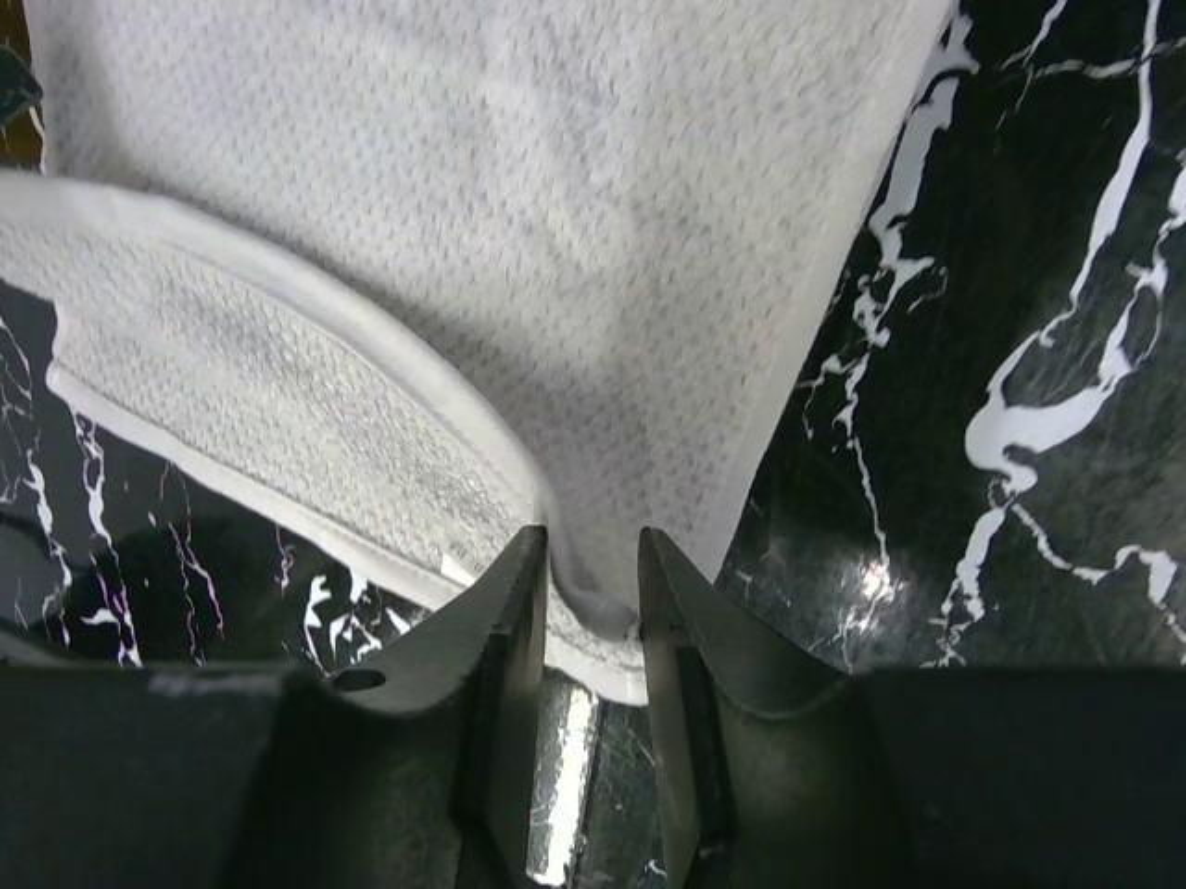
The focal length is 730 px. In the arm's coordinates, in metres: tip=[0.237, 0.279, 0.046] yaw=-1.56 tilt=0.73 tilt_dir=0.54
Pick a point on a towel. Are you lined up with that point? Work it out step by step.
Towel: pixel (603, 202)
Spot straight below the gripper: (643, 504)
Offset right in the image ~ -0.008 m
Offset up in the image ~ 0.069 m
Image right, in the arm's axes = (cos(yaw), sin(yaw)) = (cos(-1.56), sin(-1.56)) = (0.011, -1.000)
Image up, in the arm's axes = (-sin(yaw), cos(yaw)) = (1.000, 0.011)
Move = offset right * image right + offset up * image up = -0.008 * (0.011, -1.000) + 0.069 * (1.000, 0.011) = (0.069, 0.009) m
New position = tip + move = (0.237, 0.279) + (0.069, 0.009) = (0.306, 0.288) m
Length of the move = sqrt(0.069**2 + 0.009**2) = 0.070 m
Lined up (within 0.02 m)? 0.070 >= 0.02, so no
